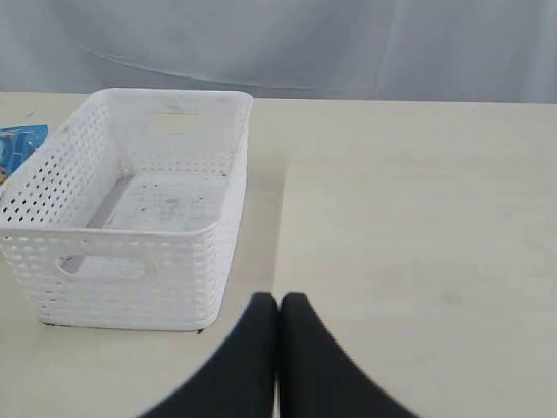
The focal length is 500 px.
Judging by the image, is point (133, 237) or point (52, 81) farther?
point (52, 81)

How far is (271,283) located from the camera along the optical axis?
0.387 m

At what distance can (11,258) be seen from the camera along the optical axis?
305 millimetres

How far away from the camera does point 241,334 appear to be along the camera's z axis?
0.093 meters

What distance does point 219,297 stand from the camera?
355 mm

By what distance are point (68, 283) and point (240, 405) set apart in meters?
0.281

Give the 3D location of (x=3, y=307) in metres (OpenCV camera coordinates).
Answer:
(-0.200, 0.072, 0.365)

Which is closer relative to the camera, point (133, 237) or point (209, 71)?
point (133, 237)

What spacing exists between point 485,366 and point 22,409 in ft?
0.935

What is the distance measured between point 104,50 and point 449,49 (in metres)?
0.654

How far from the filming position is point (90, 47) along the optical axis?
3.271 feet

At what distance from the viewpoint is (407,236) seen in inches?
17.19

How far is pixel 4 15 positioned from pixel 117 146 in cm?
68.3

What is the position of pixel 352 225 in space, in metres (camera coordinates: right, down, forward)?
(0.065, 0.015, 0.447)

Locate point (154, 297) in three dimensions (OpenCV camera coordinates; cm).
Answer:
(-7.9, 5.7, 32.2)

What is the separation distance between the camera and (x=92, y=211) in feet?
1.455

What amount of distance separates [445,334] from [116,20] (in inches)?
34.20

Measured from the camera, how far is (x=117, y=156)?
49.5 cm

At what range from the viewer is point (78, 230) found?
11.19 inches

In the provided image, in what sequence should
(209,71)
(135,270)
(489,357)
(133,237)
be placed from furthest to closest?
(209,71) → (135,270) → (489,357) → (133,237)

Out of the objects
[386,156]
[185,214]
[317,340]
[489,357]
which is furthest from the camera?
[386,156]

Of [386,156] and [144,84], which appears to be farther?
[144,84]

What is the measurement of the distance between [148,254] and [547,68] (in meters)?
0.822
